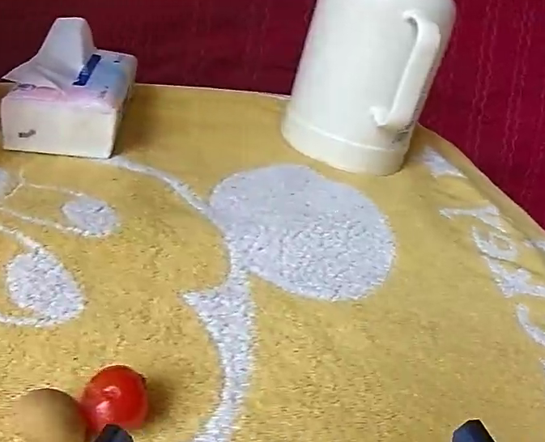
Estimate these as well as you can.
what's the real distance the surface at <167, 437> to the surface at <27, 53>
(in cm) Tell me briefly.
83.4 cm or so.
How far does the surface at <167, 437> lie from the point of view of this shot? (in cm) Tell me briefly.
19.4 cm from the camera.
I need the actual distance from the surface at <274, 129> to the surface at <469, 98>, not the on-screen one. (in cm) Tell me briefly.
Roughly 71.2 cm in a straight line.
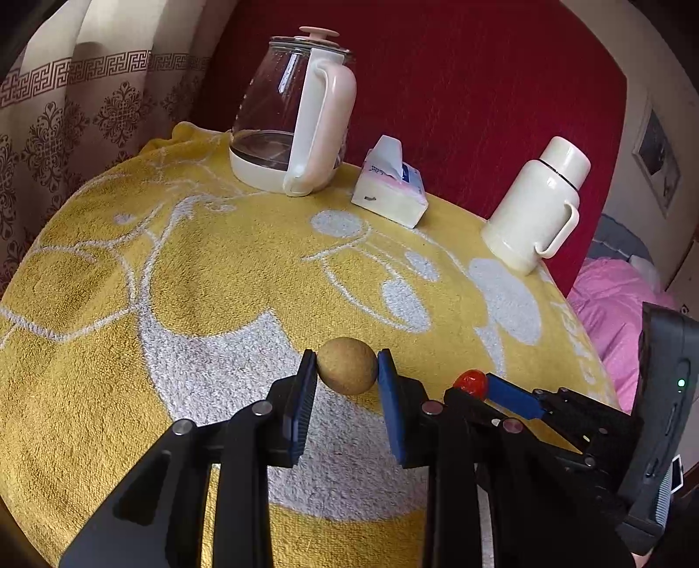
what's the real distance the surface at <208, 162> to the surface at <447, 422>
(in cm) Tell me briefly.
37.3 cm or so.
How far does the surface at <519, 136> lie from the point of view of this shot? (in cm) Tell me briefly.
72.3 cm from the camera.
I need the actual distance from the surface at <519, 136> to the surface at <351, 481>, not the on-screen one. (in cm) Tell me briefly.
Roughly 110.4 cm in a straight line.
